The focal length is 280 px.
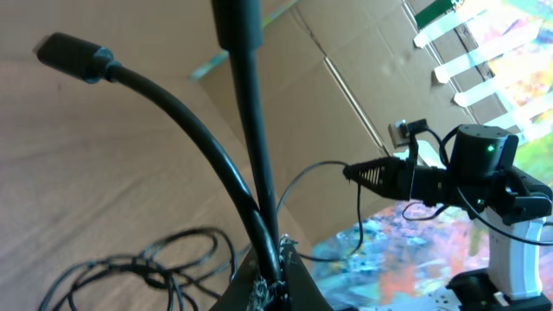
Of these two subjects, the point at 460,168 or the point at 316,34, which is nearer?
the point at 460,168

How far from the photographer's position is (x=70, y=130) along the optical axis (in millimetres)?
445

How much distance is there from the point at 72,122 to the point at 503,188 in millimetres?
674

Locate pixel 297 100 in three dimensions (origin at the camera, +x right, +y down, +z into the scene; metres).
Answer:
(0.075, -0.207, 1.045)

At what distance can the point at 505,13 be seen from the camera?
875mm

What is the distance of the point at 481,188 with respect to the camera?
0.399 m

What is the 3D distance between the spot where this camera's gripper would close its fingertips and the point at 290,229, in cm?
99.7

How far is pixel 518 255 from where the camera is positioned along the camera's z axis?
1.467 ft

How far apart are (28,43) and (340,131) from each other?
879mm

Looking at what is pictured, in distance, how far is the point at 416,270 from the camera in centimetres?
114.7

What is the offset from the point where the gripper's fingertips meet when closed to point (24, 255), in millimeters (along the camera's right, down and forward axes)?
(-276, 75, 209)

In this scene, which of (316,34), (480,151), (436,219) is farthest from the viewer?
(436,219)

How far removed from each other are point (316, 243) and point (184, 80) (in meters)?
0.815

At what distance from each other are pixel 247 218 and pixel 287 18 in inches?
40.93

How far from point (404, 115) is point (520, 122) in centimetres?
38.1

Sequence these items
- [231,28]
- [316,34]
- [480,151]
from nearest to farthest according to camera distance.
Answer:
1. [231,28]
2. [480,151]
3. [316,34]

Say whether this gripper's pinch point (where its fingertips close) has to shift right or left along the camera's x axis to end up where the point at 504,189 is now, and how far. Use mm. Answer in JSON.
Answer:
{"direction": "right", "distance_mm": 326}

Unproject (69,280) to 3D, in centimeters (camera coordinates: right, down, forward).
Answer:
(-24.5, 14.6, 32.7)

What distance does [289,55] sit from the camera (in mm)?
1014

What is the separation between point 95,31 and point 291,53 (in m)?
0.651

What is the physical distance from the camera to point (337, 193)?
43.51 inches

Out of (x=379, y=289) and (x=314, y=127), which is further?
(x=379, y=289)

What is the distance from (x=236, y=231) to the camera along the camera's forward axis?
0.703 metres

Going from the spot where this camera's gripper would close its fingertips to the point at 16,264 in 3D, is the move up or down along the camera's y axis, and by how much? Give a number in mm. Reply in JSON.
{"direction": "down", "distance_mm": 81}

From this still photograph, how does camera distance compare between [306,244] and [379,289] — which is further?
[379,289]

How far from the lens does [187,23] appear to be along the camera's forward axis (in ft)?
2.242

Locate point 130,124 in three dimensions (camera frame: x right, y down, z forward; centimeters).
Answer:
(-30.7, -6.5, 58.2)
